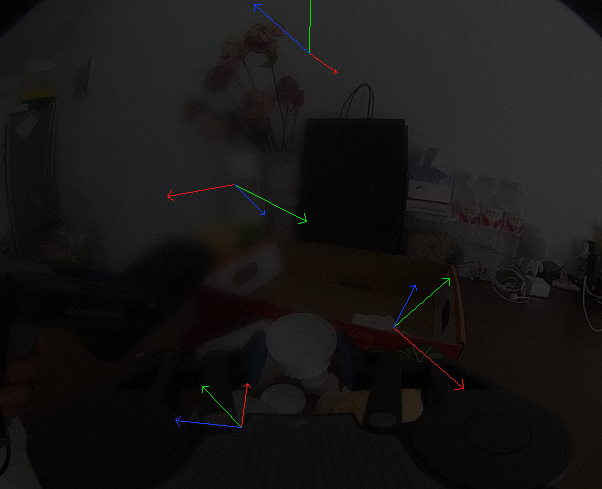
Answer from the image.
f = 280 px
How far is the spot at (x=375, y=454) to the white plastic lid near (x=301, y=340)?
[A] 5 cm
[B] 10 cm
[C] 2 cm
[B] 10 cm
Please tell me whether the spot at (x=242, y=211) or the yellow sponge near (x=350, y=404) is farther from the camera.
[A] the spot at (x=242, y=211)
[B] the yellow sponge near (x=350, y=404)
[A] the spot at (x=242, y=211)
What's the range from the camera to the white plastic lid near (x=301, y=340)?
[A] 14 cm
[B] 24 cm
[A] 14 cm
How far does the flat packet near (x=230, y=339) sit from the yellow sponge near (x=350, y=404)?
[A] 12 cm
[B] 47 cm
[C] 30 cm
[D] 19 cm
[A] 12 cm
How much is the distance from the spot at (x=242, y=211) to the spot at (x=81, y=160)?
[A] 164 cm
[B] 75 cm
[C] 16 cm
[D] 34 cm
[A] 164 cm
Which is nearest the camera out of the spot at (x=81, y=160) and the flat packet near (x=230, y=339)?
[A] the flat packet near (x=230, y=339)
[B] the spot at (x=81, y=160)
[A] the flat packet near (x=230, y=339)
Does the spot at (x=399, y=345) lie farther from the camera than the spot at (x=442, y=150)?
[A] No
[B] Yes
[A] No
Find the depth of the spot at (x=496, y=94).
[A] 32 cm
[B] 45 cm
[B] 45 cm
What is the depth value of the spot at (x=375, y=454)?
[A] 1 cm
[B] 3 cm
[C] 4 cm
[C] 4 cm
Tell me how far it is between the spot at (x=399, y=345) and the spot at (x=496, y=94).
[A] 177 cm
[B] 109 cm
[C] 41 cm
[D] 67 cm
[D] 67 cm
